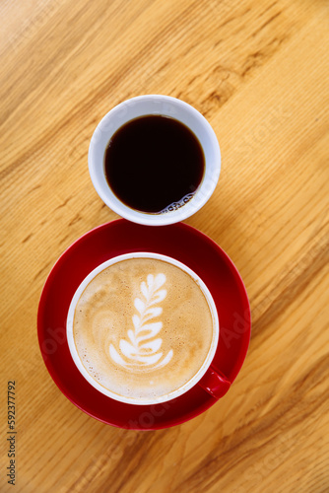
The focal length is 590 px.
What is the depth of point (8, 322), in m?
0.427
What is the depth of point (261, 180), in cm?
42.8
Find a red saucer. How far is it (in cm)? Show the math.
Position in the image: (154, 243)
Edge pixels: (45, 363), (236, 270)
Span in pixels = √((236 - 45)² + (363 - 270)²) = 212 px
Real span ≈ 14.8 cm
Depth = focal length · real span / span in pixels = 590 · 14.8 / 212 = 41.2 cm
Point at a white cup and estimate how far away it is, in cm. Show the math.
Position in the image: (192, 379)
Edge pixels: (74, 294), (220, 377)
Span in pixels = √((220 - 74)² + (377 - 294)²) = 168 px
Real span ≈ 11.0 cm
Depth = focal length · real span / span in pixels = 590 · 11.0 / 168 = 38.6 cm
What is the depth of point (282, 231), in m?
0.430
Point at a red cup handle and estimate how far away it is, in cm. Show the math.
Position in the image: (215, 384)
Edge pixels: (205, 374), (225, 393)
Span in pixels = √((225 - 205)² + (393 - 374)²) = 28 px
Real span ≈ 1.9 cm
Depth = focal length · real span / span in pixels = 590 · 1.9 / 28 = 40.0 cm
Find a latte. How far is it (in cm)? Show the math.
Position in the image: (141, 328)
Edge pixels: (68, 338), (216, 318)
Span in pixels = √((216 - 68)² + (338 - 318)²) = 149 px
Real span ≈ 9.9 cm
Depth = focal length · real span / span in pixels = 590 · 9.9 / 149 = 39.2 cm
